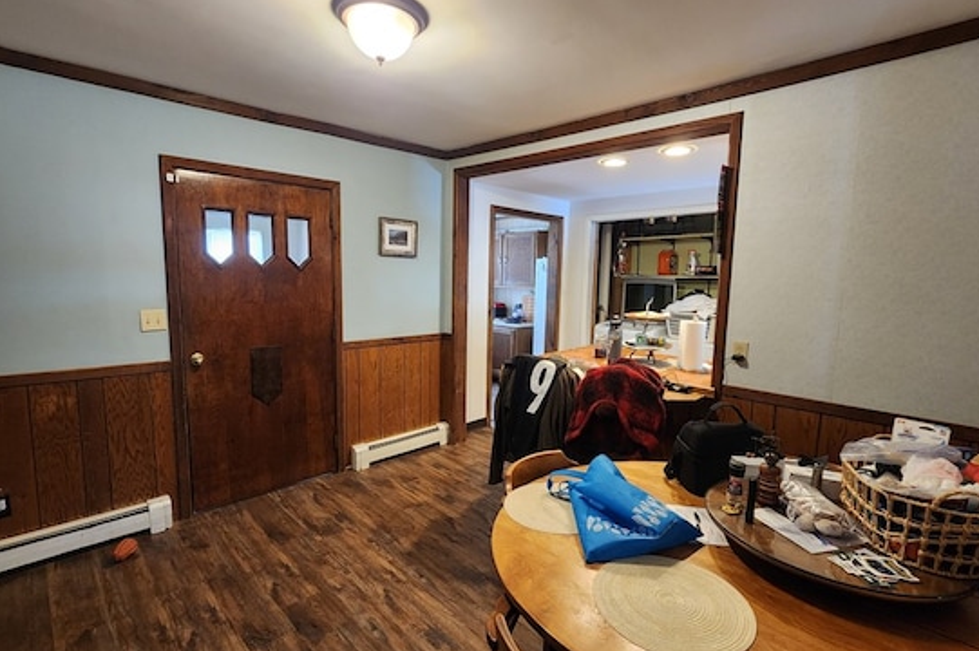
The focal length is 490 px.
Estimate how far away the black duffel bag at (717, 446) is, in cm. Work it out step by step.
Edge pixels: (669, 479), (740, 409)
Physical span ≈ 30.5 cm
Apparent span = √((740 - 669)² + (479 - 409)²) = 100 px
Distance = focal length × physical span / apparent span = 490 × 30.5 / 100 = 149.4 cm
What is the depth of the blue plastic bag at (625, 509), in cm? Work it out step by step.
Edge pixels: (584, 560), (689, 521)
Physical span ≈ 28.6 cm
Apparent span = √((689 - 584)² + (560 - 521)²) = 112 px
Distance = focal length × physical span / apparent span = 490 × 28.6 / 112 = 125.1 cm
